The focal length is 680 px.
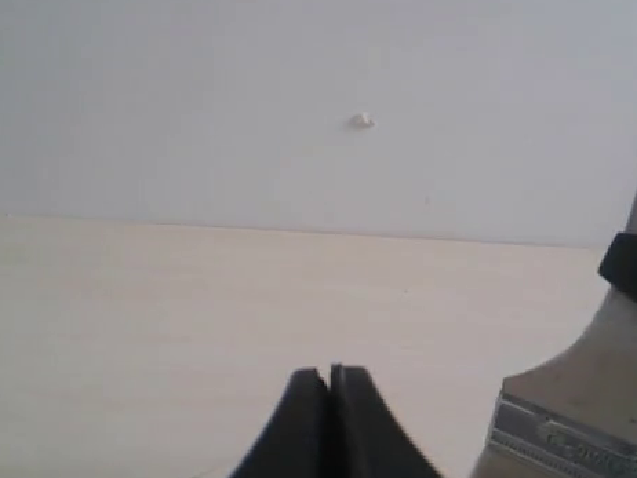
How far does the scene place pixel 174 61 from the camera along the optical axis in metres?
0.649

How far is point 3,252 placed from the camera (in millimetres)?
620

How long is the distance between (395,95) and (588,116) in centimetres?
21.4

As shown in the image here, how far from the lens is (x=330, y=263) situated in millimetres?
680

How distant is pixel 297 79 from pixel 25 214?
1.011 feet

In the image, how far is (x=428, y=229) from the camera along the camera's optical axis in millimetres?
769

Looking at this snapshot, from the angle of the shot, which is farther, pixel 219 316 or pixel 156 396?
pixel 219 316

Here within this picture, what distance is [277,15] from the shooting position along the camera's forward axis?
643 millimetres

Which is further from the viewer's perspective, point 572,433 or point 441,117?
point 441,117

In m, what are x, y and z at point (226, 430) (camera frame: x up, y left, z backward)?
(-0.123, 0.059, -0.437)

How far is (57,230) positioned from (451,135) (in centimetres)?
41.5

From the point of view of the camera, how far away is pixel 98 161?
2.237 feet

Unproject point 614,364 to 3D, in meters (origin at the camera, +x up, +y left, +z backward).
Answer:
(-0.037, -0.086, -0.200)

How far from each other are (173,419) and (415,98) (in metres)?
0.415

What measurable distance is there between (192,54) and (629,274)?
529 mm

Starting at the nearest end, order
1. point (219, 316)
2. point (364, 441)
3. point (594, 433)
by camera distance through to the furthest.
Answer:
point (364, 441) < point (594, 433) < point (219, 316)

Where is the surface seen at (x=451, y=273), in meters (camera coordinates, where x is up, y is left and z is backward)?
(-0.035, -0.136, -0.692)

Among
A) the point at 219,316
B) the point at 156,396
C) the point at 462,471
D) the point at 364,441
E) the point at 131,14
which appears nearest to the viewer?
the point at 364,441

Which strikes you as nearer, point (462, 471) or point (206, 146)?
point (462, 471)

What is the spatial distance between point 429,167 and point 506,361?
0.845ft

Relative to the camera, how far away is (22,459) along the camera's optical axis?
0.396 meters

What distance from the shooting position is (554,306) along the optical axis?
65.0 cm

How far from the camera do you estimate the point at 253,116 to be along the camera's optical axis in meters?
0.684
